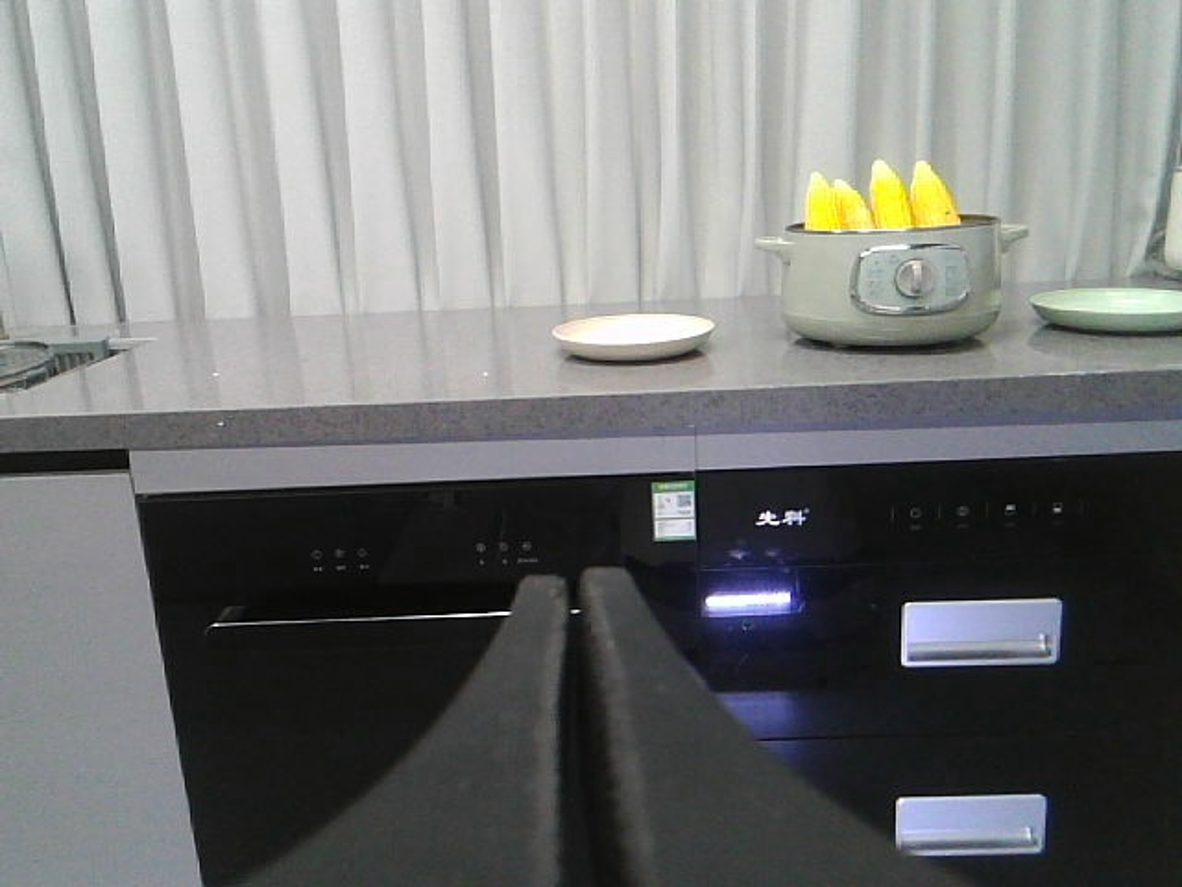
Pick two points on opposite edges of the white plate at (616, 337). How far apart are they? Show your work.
Physical size ~ 19.1 cm
Endpoints: (554, 337), (708, 337)
Size in pixels = 708 - 554 = 154 px
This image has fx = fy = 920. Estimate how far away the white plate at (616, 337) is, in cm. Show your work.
Depth = focal length * physical size / size in pixels = 920 * 19.1 / 154 = 114.1 cm
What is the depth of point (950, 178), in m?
1.45
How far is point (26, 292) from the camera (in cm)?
154.3
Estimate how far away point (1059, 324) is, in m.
1.09
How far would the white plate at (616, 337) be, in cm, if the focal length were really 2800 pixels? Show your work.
Depth = focal length * physical size / size in pixels = 2800 * 19.1 / 154 = 347.3 cm
